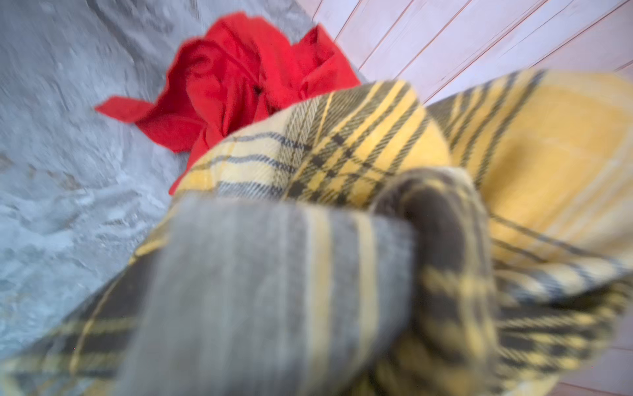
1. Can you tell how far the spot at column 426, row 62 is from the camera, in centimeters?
42.2
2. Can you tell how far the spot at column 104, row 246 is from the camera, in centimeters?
18.2
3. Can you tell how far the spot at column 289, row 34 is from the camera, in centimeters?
39.7
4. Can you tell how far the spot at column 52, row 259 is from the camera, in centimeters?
16.6
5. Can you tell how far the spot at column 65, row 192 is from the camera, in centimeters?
18.3
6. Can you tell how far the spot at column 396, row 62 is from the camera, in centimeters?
44.8
